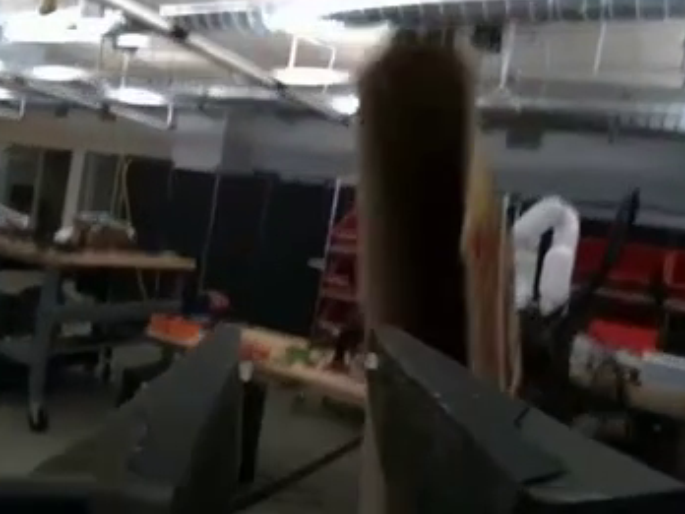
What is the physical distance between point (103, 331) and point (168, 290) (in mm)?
484

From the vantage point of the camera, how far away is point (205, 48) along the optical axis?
14.303 ft

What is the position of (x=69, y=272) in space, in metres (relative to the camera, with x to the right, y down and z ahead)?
(-1.581, 0.092, 3.517)

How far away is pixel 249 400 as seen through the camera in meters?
3.032

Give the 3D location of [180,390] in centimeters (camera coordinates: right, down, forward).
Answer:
(-2.0, 1.6, 7.7)

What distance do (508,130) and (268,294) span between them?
2.163 metres

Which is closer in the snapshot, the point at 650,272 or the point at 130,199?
the point at 650,272

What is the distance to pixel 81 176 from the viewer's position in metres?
5.135

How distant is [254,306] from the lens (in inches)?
180.36

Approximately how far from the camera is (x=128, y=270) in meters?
3.790

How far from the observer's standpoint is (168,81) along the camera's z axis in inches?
208.21

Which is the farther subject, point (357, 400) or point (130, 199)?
point (130, 199)

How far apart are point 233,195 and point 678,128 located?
315.2cm

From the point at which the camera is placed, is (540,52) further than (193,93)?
No

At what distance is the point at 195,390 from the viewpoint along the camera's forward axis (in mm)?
77

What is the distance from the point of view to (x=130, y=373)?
298.3 centimetres

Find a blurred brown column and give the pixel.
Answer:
(422, 205)

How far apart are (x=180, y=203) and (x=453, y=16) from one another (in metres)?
2.434
